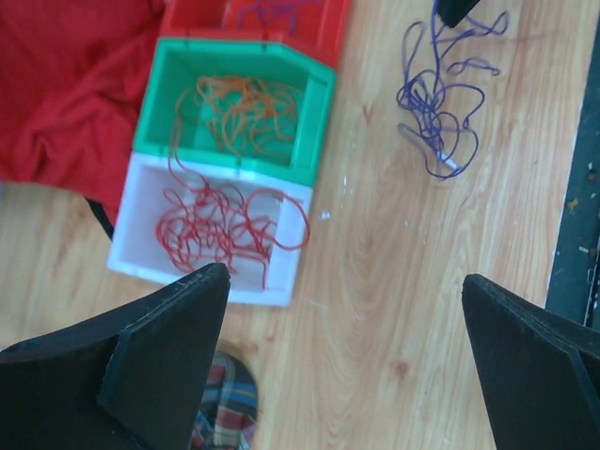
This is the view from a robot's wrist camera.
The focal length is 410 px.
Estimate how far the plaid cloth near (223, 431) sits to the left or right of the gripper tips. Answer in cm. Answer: It comes to 12.6 cm left.
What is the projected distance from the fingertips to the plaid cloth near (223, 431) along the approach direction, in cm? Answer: 2.2 cm from the fingertips.
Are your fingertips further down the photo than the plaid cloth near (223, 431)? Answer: No.
